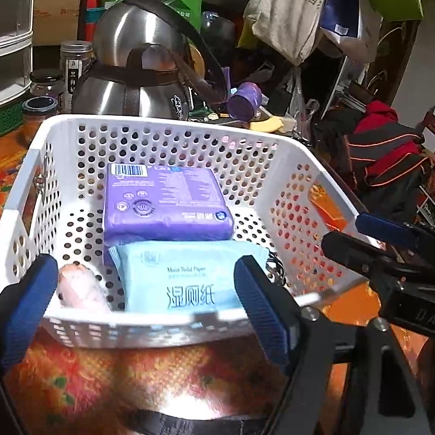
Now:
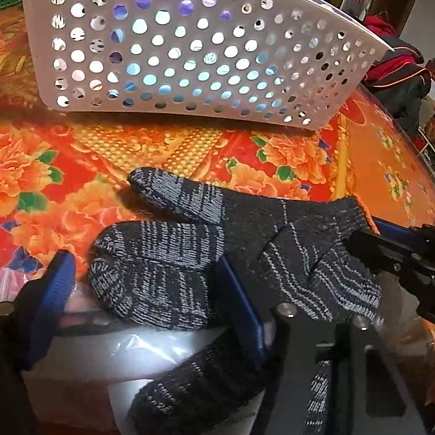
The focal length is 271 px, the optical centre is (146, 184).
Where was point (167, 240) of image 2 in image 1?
out of view
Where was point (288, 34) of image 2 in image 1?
hidden
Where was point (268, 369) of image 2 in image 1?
on the gripper
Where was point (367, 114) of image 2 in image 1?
hidden
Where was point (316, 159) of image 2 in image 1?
hidden
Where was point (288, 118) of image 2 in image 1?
hidden
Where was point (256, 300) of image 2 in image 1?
on the gripper
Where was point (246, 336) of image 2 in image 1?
on the gripper
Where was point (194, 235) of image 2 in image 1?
out of view
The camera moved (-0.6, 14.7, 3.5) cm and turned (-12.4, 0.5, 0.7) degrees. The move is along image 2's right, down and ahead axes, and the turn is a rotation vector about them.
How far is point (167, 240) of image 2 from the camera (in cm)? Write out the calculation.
In image 1: out of view, so can't triangulate
Estimated depth ≈ 12.9 cm
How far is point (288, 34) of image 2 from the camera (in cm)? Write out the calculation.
In image 1: hidden, so can't triangulate
Estimated depth ≈ 13.5 cm
